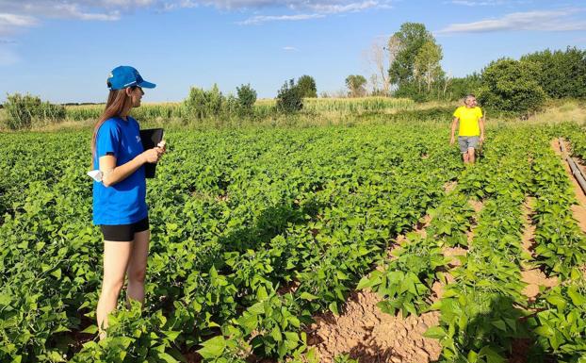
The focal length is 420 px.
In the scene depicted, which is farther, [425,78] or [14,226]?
[425,78]

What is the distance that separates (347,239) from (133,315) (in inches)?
102

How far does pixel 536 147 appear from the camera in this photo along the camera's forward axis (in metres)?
11.8

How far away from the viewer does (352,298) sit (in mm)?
4145

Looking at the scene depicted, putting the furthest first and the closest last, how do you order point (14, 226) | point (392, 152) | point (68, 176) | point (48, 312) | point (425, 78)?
point (425, 78) > point (392, 152) > point (68, 176) > point (14, 226) > point (48, 312)

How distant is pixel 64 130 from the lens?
80.9 ft

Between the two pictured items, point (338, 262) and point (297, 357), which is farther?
point (338, 262)

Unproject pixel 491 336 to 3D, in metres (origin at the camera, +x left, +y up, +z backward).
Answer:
(-1.39, -1.08, -2.91)

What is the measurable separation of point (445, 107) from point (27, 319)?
3317 centimetres

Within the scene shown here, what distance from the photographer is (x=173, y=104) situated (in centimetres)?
3809

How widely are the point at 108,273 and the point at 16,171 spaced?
7.95 m

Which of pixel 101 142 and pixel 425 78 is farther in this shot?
pixel 425 78

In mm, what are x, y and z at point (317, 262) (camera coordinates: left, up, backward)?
(-259, -839, -4316)

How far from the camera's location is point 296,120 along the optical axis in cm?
2659

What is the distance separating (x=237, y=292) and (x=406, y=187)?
13.1 feet

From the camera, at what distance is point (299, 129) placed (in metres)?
22.4

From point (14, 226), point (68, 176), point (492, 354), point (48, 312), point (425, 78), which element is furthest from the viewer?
point (425, 78)

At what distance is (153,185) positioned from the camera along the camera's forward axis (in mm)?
7641

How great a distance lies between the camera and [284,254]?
14.4 ft

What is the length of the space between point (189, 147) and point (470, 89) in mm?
40415

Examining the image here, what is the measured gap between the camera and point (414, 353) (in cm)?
337

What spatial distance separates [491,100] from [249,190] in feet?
96.5

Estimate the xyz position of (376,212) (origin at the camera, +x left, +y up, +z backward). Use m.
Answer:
(-1.09, -0.40, -5.43)
